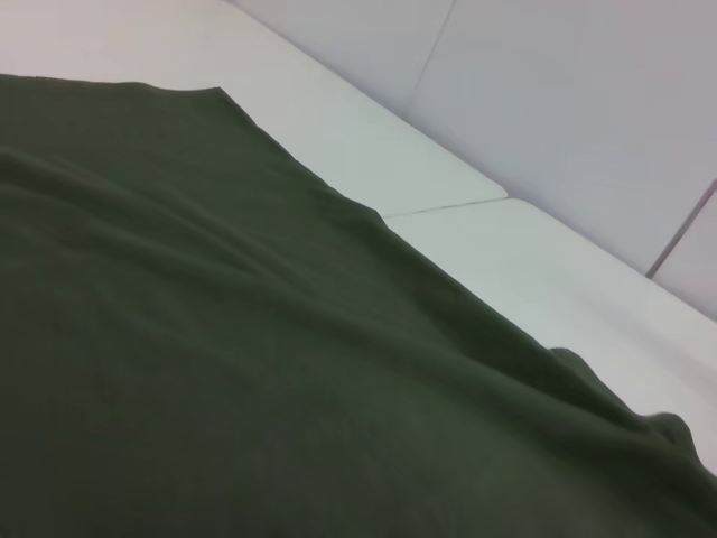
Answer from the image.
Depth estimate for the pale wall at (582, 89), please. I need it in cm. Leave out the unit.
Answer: 80.0
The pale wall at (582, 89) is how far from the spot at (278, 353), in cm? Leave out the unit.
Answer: 57.7
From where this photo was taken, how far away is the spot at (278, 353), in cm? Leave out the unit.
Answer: 38.8
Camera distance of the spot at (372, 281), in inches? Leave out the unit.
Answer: 19.7
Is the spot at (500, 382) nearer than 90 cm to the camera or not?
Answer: yes
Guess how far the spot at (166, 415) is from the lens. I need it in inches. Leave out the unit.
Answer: 12.5
